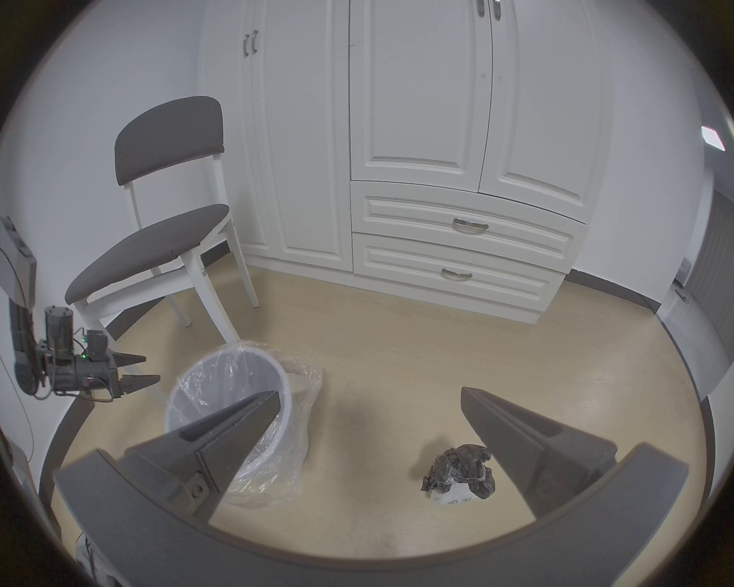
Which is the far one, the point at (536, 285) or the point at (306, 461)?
point at (536, 285)

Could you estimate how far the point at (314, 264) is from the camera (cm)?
87.7

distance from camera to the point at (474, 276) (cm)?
64.8

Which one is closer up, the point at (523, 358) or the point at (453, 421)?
point at (453, 421)

